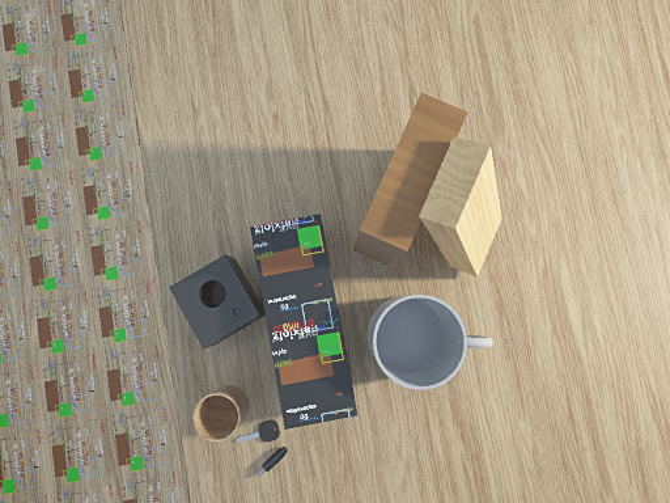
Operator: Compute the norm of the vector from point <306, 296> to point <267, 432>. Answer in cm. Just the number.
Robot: 18
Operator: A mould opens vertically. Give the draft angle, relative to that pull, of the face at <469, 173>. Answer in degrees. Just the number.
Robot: 69
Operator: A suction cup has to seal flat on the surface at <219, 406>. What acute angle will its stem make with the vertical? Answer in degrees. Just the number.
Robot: 0
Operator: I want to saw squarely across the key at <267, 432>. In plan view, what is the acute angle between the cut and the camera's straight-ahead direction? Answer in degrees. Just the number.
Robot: 15
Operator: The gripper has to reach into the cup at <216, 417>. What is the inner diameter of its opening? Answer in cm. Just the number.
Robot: 5
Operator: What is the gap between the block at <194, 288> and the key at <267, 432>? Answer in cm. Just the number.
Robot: 10
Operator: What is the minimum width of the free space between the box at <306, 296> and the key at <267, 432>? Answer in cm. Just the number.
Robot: 2
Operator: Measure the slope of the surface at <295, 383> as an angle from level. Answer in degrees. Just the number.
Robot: 0
